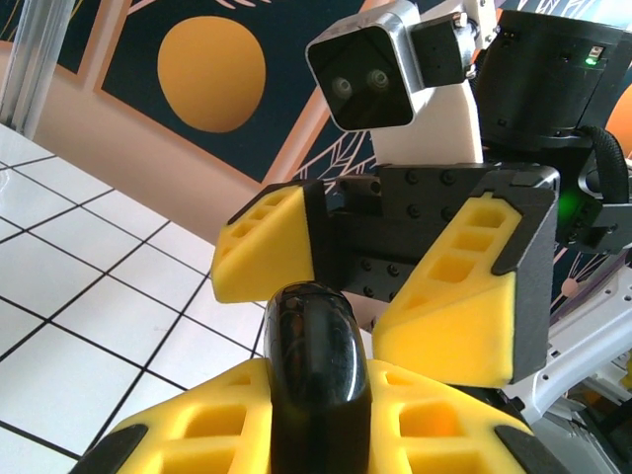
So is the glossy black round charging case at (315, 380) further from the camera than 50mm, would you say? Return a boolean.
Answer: True
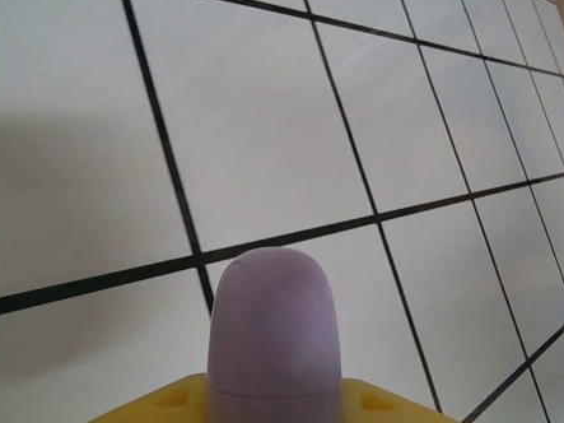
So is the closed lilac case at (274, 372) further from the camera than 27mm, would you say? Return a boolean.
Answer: True
